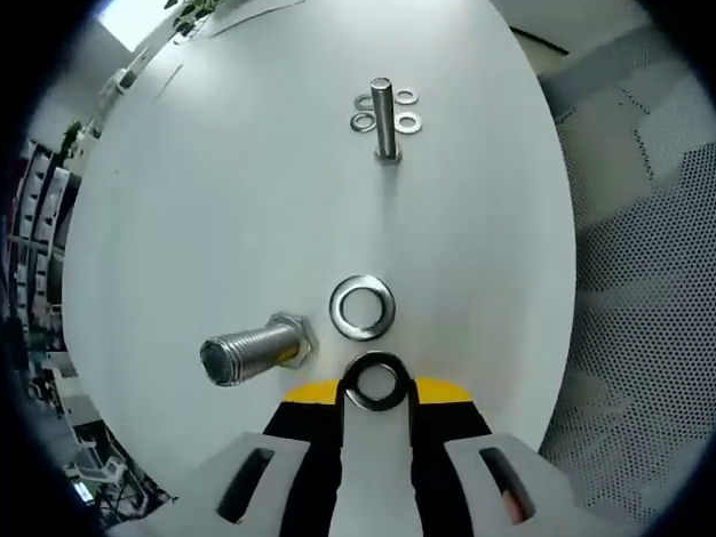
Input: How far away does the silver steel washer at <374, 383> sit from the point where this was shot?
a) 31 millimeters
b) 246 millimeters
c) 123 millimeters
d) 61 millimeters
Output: c
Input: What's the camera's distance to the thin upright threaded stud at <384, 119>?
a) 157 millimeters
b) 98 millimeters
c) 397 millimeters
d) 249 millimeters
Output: b
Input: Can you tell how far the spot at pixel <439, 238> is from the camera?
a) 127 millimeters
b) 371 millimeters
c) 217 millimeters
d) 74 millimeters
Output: a
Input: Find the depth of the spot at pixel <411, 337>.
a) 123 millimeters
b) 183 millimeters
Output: a
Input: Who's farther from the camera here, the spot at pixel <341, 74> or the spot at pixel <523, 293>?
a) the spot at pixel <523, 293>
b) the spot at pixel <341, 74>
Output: b
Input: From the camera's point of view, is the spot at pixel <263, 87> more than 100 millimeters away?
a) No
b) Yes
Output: b
